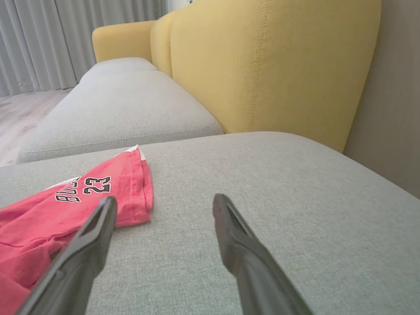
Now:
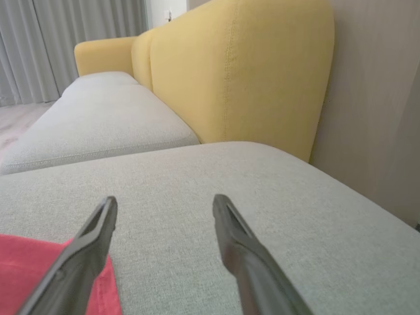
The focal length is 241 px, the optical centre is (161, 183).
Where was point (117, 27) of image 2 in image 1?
[136, 11]
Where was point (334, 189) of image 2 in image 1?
[385, 188]
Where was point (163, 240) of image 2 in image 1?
[193, 242]
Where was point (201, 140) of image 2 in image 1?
[225, 130]
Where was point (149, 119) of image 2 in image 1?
[170, 107]
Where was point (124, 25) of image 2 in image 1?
[143, 9]
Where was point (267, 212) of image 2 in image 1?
[310, 213]
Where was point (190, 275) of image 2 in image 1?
[226, 286]
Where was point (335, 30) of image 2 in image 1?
[381, 8]
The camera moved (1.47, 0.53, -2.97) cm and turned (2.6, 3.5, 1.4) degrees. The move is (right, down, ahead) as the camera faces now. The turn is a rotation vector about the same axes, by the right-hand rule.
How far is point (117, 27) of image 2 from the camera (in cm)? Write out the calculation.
In image 1: (136, 11)
Lens distortion: small
With the camera's turn undone = (136, 11) rotated by (-2.6, -3.5, -1.4) degrees = (118, 26)
Disparity in x = 118 − 117 = 1 px, too small to triangulate
Estimated depth ≈ 318.1 cm
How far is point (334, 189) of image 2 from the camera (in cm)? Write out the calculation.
In image 1: (385, 188)
Lens distortion: too large to triangulate
Estimated depth ≈ 32.7 cm
